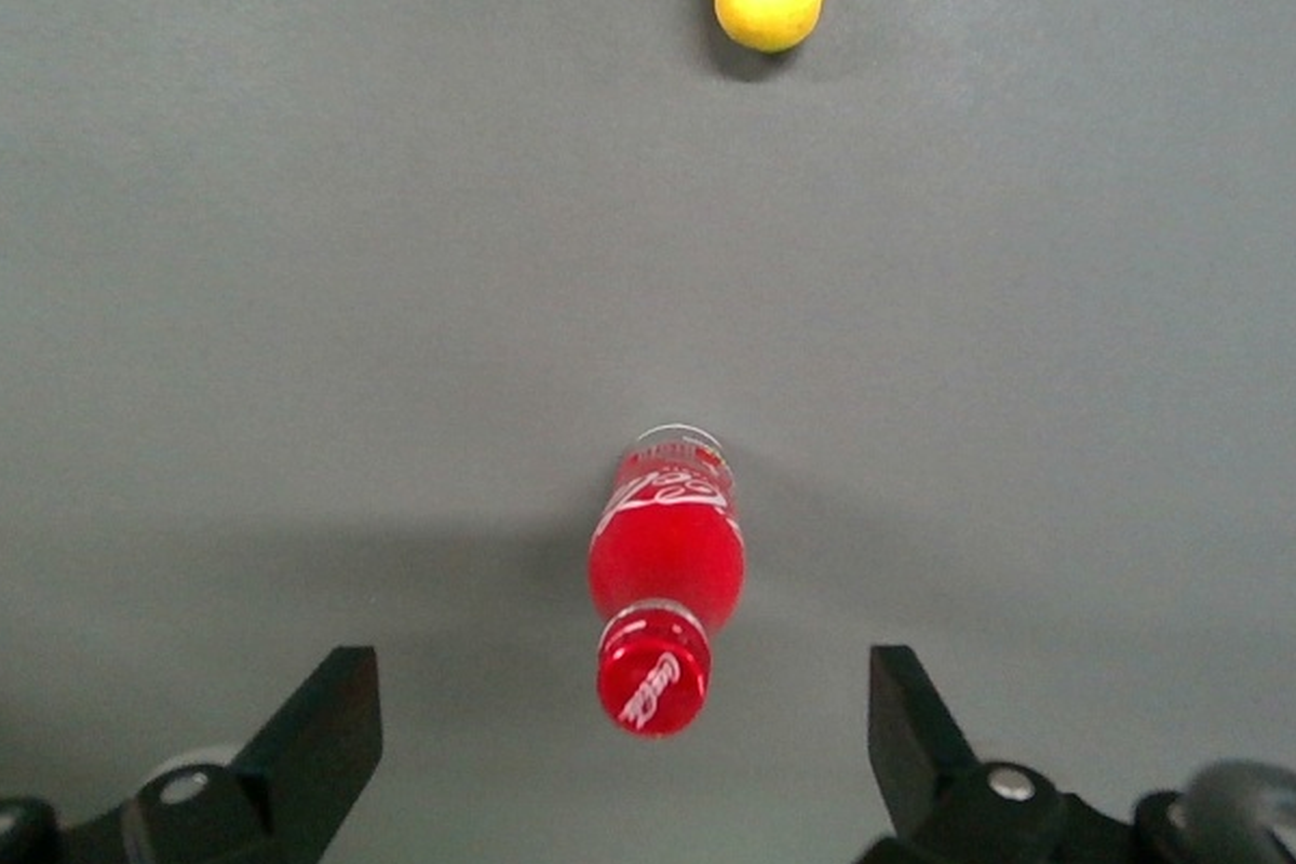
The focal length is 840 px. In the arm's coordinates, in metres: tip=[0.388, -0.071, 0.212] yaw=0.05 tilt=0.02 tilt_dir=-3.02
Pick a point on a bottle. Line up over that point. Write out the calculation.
Bottle: at (668, 538)
Spot straight below the gripper: (648, 486)
Gap right in the image ≈ 0.008 m
Gap up in the image ≈ -0.009 m
Image right, in the arm's axes = (cos(yaw), sin(yaw)) = (cos(0.05), sin(0.05)) = (0.999, 0.050)
Image up, in the arm's axes = (-sin(yaw), cos(yaw)) = (-0.050, 0.999)
Move = gap right · image right + gap up · image up = 0.008 · (0.999, 0.050) + (-0.009) · (-0.050, 0.999) = (0.008, -0.009) m
New position = tip + move = (0.388, -0.071) + (0.008, -0.009) = (0.396, -0.080) m
Length of the move = √(0.008² + (-0.009)²) = 0.012 m
Lined up already (within 0.02 m)? 0.012 < 0.02, so yes
